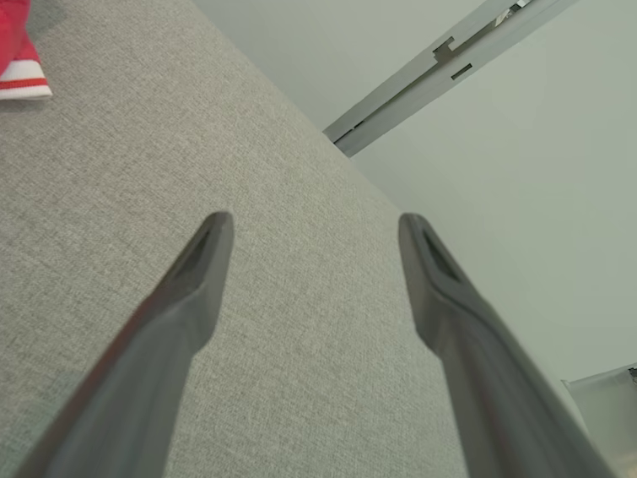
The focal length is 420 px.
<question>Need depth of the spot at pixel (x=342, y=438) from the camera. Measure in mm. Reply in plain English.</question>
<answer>Looks like 233 mm.</answer>
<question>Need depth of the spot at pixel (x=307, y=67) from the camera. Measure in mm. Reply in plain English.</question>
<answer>Looks like 645 mm.</answer>
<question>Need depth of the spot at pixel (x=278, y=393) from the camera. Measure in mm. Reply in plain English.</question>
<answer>Looks like 213 mm.</answer>
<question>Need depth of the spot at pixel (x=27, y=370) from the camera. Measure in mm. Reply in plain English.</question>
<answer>Looks like 140 mm.</answer>
